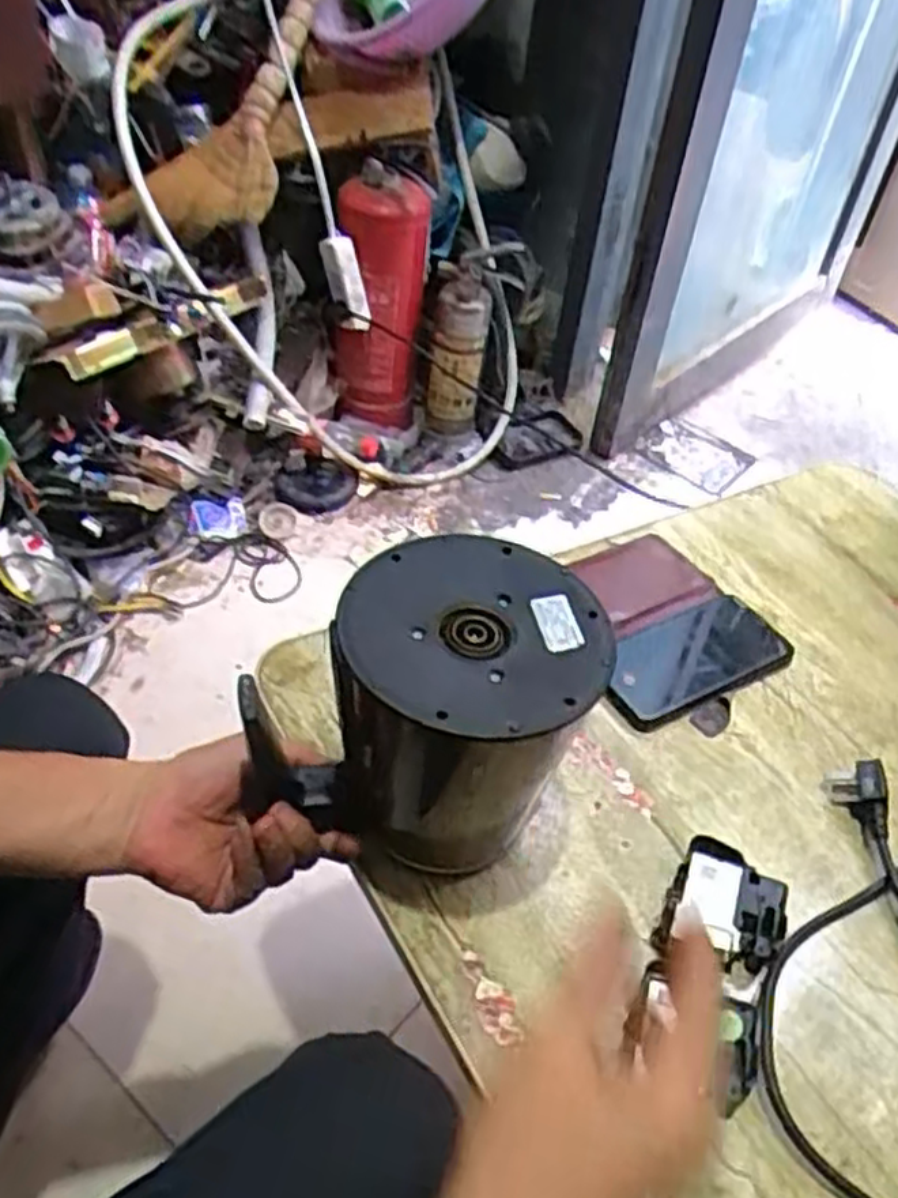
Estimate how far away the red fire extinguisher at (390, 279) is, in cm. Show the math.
Opposite edges: (385, 168), (368, 423)
True size ≈ 40.3 cm
Size in pixels = sqrt((385 - 368)^2 + (423 - 168)^2) = 256 px
Focal length ≈ 940 px
Distance from the camera = focal length * true size / size in pixels = 940 * 40.3 / 256 = 148.0 cm
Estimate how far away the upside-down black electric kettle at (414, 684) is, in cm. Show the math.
Opposite edges: (239, 679), (611, 679)
True size ≈ 21.7 cm
Size in pixels = 611 - 239 = 372 px
Distance from the camera = focal length * true size / size in pixels = 940 * 21.7 / 372 = 54.8 cm
